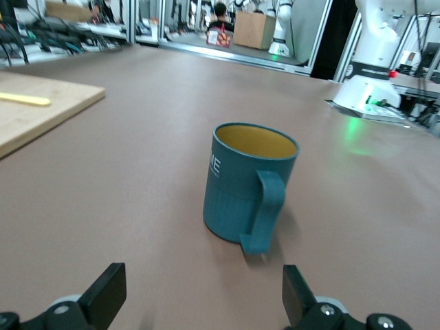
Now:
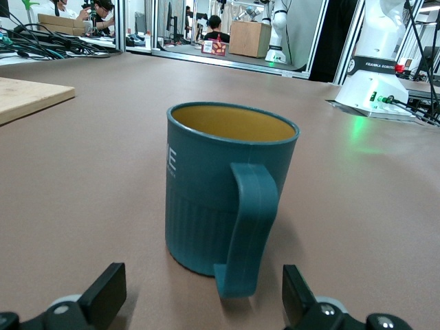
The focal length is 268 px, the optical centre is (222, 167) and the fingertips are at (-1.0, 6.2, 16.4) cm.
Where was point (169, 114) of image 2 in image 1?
[214, 133]
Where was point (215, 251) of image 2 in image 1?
[241, 225]
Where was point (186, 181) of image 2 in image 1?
[226, 180]
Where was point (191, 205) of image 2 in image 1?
[228, 196]
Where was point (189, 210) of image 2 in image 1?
[226, 198]
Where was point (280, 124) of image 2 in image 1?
[287, 141]
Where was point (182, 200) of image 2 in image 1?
[222, 192]
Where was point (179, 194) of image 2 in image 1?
[220, 188]
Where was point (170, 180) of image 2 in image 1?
[213, 178]
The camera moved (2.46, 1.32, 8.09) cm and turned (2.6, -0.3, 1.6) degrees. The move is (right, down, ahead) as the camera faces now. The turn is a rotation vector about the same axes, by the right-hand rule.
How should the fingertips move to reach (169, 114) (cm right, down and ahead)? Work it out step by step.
Same point in image 1: (214, 133)
Lens distortion: small
With the camera's turn undone = (214, 133) rotated by (-2.6, 0.3, -1.6) degrees = (215, 146)
Shift in x = 215 - 169 = 46 px
Pixels from centre = 215 - 222 = -7 px
Depth = (focal length × move right - pixels from centre × move ahead) / shift = (268 × 2.46 - (-7) × 8.09) / 46 = (659.28 - (-56.63)) / 46 = 715.91 / 46 = 15.6 cm
Right of the camera = (x - centre x) × depth / focal length = (169 - 222) × 15.6 / 268 = -3.1 cm
Down from the camera = (y - centre y) × depth / focal length = (114 - 167) × 15.6 / 268 = -3.1 cm
Offset = (right, down, depth) - fingertips = (-3.1, -3.1, 15.6) - (-1.0, 6.2, 16.4) = (-2.1, -9.3, -0.8) cm
If I closed now, would that point be between the fingertips? no
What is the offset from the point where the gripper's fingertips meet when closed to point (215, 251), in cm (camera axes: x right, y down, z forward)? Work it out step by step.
Same point in image 1: (241, 225)
Lens distortion: small
With the camera's turn undone = (241, 225) rotated by (-2.6, 0.3, -1.6) degrees = (244, 237)
Shift in x = 244 - 215 = 29 px
Pixels from centre = 244 - 222 = 22 px
Depth = (focal length × move right - pixels from centre × move ahead) / shift = (268 × 2.46 - 22 × 8.09) / 29 = (659.28 - 177.98) / 29 = 481.3 / 29 = 16.6 cm
Right of the camera = (x - centre x) × depth / focal length = (215 - 222) × 16.6 / 268 = -0.4 cm
Down from the camera = (y - centre y) × depth / focal length = (251 - 167) × 16.6 / 268 = 5.2 cm
Offset = (right, down, depth) - fingertips = (-0.4, 5.2, 16.6) - (-1.0, 6.2, 16.4) = (0.6, -1.0, 0.2) cm
If I closed now, would that point be between the fingertips? yes
